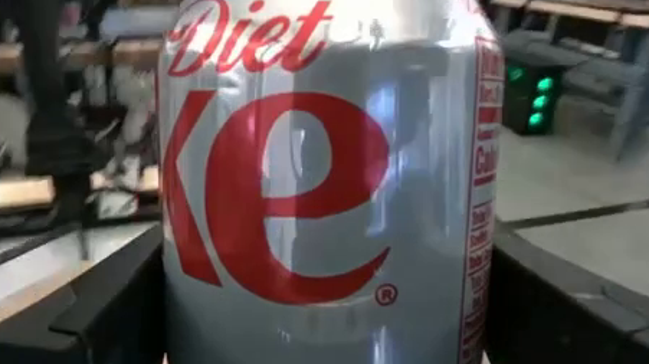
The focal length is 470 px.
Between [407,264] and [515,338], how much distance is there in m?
0.030

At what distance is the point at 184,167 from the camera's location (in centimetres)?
7.5

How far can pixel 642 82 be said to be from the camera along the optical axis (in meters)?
3.377

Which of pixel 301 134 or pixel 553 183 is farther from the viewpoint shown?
pixel 553 183

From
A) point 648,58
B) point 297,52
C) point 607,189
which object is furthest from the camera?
point 648,58

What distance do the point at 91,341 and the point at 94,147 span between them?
0.598 m

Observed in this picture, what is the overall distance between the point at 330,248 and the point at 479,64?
3.7 cm

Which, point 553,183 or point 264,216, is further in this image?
point 553,183

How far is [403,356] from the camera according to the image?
0.251 ft

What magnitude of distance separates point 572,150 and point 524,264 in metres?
3.776

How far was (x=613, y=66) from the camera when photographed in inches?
136.35

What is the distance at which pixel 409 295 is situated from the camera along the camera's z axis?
75mm

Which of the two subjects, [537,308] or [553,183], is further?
[553,183]

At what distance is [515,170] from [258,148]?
3259 mm

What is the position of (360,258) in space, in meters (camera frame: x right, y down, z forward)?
(0.005, 0.012, 0.072)

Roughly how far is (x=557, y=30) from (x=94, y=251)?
158.99 inches

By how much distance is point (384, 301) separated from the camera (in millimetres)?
74

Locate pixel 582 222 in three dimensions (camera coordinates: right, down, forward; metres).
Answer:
(1.329, 0.208, 2.569)

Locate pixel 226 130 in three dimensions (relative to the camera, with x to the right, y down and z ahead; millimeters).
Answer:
(-15, -8, 71)

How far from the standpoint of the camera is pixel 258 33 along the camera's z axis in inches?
2.74

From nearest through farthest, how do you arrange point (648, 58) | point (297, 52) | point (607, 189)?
point (297, 52) → point (607, 189) → point (648, 58)

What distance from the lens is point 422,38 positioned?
2.76 inches

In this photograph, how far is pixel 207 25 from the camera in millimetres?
73
